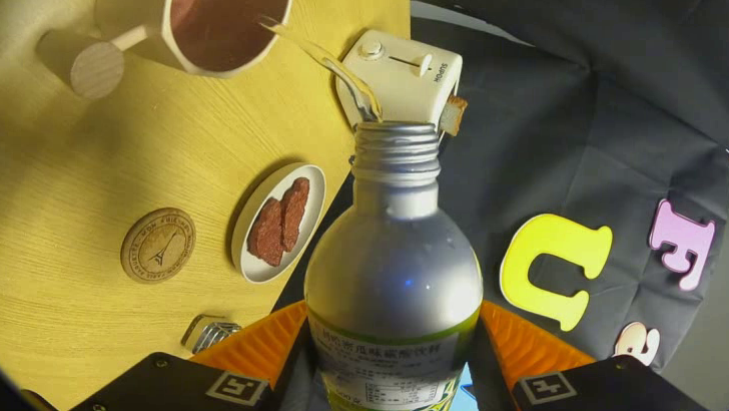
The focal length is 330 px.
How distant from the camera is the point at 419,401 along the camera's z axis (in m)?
0.10

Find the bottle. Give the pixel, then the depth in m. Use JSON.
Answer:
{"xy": [393, 281], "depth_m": 0.092}

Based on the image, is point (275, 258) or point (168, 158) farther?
point (275, 258)

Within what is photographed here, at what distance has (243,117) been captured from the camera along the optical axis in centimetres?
28.4

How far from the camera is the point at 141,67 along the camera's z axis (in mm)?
154

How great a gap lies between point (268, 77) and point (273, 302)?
1.497 feet

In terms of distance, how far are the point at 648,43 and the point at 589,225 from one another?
577 millimetres

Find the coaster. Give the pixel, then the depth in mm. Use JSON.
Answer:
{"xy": [156, 245], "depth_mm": 240}

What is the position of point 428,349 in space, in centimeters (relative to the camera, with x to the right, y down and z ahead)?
(1.9, 5.4, 9.5)

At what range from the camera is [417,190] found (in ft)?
0.31

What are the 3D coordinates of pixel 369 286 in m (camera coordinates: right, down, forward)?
(0.001, 0.027, 0.093)

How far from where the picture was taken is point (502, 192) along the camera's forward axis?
0.75 meters

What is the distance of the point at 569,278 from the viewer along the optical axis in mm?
710

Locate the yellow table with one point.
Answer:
(49,140)

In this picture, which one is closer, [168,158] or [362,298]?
[362,298]

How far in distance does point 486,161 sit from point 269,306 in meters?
0.62

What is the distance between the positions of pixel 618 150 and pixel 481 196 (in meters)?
0.47

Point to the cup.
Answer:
[227, 5]

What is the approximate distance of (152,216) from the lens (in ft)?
0.74

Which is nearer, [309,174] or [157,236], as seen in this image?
[157,236]

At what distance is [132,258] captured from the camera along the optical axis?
21.6cm
